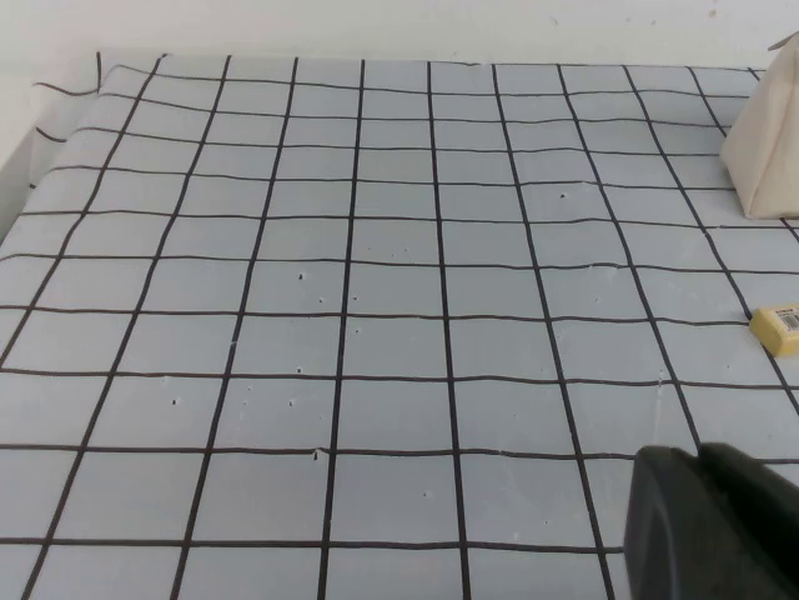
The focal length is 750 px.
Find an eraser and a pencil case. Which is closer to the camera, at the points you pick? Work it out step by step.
Eraser: at (777, 325), depth ≈ 41.1 cm
Pencil case: at (764, 155), depth ≈ 48.4 cm
Depths: 41.1 < 48.4
Answer: eraser
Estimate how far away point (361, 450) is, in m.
0.357
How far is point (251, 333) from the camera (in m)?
0.421
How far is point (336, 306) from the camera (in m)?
0.439
